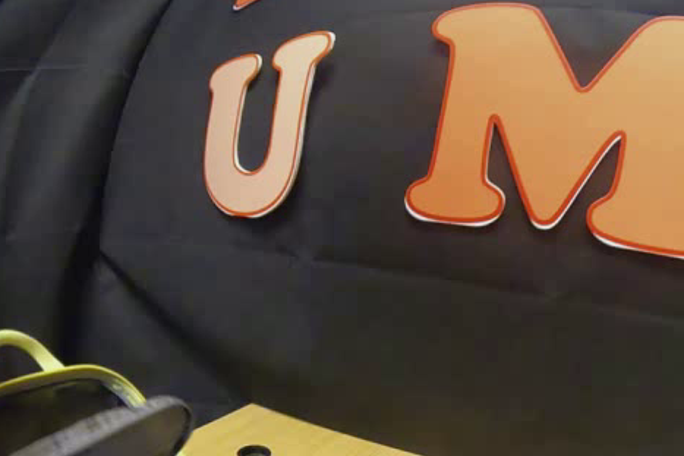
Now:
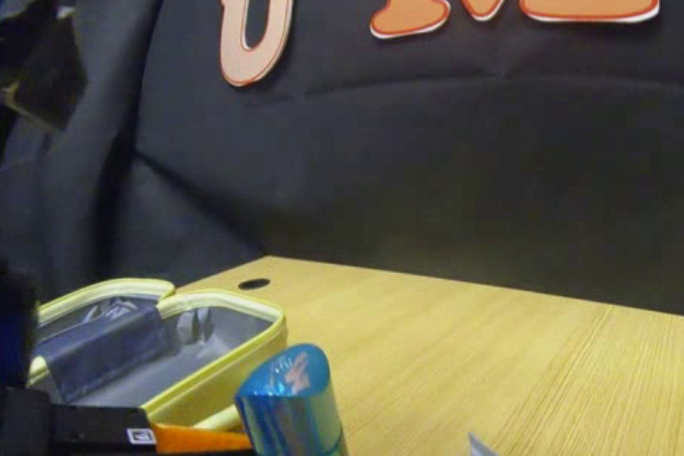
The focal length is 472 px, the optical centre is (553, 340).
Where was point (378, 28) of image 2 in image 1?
[415, 205]
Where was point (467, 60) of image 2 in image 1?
[513, 266]
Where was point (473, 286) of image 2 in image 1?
out of view
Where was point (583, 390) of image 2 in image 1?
out of view
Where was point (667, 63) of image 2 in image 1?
out of view
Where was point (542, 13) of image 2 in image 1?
[609, 236]
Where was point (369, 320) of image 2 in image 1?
out of view
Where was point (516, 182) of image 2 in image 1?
[550, 396]
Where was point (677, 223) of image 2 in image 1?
out of view
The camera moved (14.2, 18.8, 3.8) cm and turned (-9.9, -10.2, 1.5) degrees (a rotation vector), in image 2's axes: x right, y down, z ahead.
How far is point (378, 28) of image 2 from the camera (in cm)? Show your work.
Match in image 1: (415, 205)
Lens distortion: too large to triangulate
Estimated depth ≈ 44.3 cm
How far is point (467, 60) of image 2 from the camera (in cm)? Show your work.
Match in image 1: (513, 266)
Lens distortion: too large to triangulate
Estimated depth ≈ 44.7 cm
